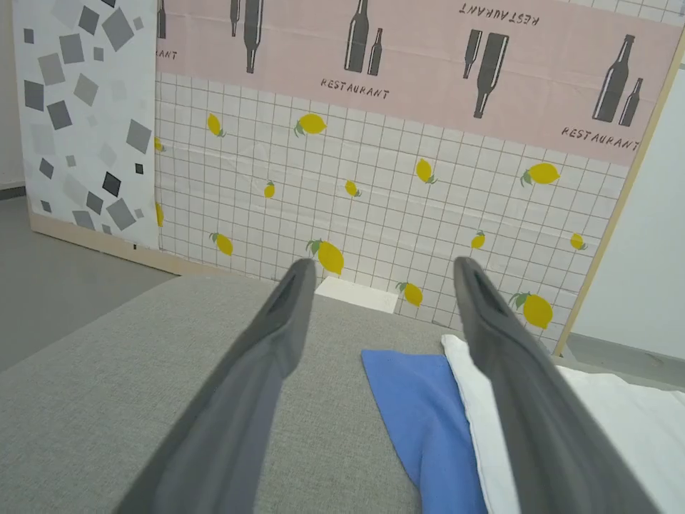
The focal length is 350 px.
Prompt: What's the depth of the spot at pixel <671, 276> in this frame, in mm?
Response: 965 mm

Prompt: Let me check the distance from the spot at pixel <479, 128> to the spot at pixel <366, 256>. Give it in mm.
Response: 453 mm

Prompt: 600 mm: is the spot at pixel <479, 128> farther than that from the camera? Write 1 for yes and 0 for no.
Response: 1

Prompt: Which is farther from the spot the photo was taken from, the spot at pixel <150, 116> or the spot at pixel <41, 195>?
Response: the spot at pixel <41, 195>

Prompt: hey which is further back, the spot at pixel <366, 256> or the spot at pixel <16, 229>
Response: the spot at pixel <16, 229>

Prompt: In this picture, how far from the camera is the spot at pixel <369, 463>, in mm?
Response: 275 mm

